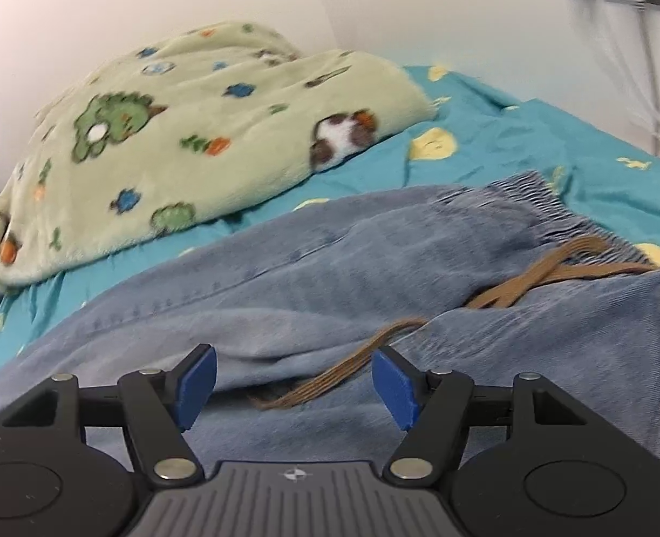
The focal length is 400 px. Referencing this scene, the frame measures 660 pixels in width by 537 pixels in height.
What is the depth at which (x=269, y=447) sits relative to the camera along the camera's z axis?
21.4cm

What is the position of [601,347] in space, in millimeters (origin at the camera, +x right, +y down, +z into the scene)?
(136, 40, 164)

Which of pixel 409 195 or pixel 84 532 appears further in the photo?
pixel 409 195

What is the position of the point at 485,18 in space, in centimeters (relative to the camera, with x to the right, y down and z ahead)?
(25.9, -39.5, 52.0)

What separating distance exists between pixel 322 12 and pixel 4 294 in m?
1.157

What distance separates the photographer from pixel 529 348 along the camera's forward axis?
0.602 feet

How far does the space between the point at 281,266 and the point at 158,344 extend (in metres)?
0.136

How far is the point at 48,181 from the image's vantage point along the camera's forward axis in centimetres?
58.5

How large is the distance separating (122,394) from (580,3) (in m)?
0.564

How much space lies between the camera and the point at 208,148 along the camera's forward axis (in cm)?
56.9

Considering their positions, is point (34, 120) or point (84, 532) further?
point (34, 120)

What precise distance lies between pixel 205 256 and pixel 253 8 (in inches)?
37.45

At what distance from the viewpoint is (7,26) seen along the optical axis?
28.42 inches

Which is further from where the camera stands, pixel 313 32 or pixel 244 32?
pixel 313 32

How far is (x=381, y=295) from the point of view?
0.895 ft

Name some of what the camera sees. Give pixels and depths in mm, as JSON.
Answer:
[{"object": "green blanket", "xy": [188, 129], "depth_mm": 587}, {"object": "bed", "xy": [485, 140], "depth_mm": 428}]

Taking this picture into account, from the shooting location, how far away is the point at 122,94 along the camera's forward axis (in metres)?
0.634

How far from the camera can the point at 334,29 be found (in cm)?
109.3
